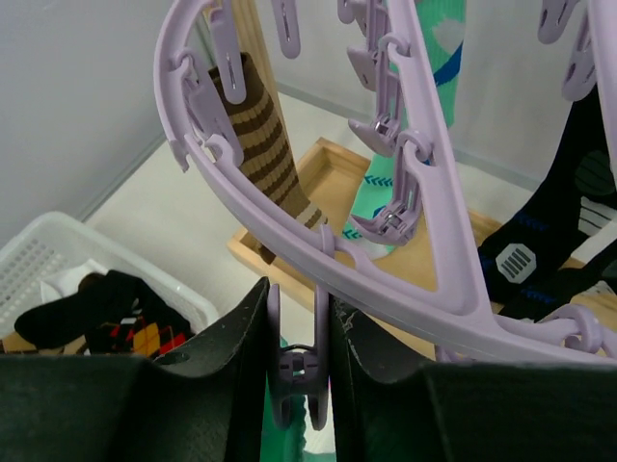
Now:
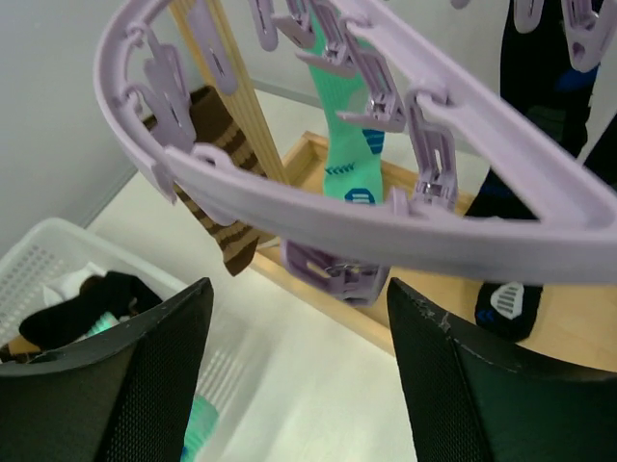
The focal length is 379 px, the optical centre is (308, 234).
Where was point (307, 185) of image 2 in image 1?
[317, 193]
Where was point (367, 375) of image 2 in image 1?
hidden
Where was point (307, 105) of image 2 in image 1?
[319, 108]
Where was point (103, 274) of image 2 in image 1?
[104, 273]
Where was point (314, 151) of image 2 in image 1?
[327, 158]
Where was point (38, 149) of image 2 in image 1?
[39, 137]
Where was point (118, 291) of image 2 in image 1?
[120, 291]
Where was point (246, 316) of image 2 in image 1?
hidden
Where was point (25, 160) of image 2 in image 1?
[26, 148]
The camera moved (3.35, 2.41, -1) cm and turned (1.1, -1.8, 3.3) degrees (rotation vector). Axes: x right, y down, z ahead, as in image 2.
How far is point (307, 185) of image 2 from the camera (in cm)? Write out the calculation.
Same point in image 1: (317, 193)
Lens distortion: small
Without the rotation = (317, 193) rotated by (-1.1, 1.8, -3.3) degrees = (327, 200)
Disparity in x = 327 − 307 = 20 px
Pixels from centre = 327 − 308 = 19 px
Depth = (focal length × move right − pixels from centre × move ahead) ÷ disparity = (379 × 3.35 − 19 × (-1)) ÷ 20 = (1269.65 − (-19)) ÷ 20 = 1288.65 ÷ 20 = 64.4 cm
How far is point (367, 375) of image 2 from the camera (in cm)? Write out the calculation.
Same point in image 1: hidden, so can't triangulate
Depth ≈ 47.6 cm
